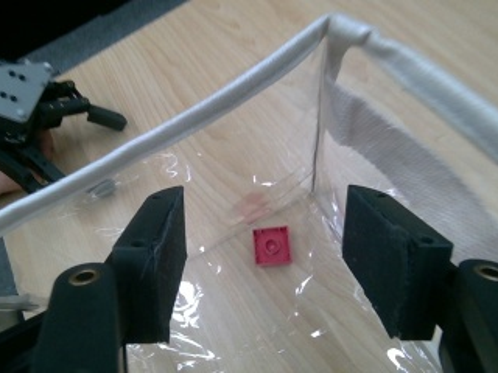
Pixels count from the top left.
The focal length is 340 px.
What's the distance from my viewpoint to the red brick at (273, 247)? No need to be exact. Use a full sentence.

Relative to the camera, the red brick at (273, 247) sits at a depth of 12 inches.

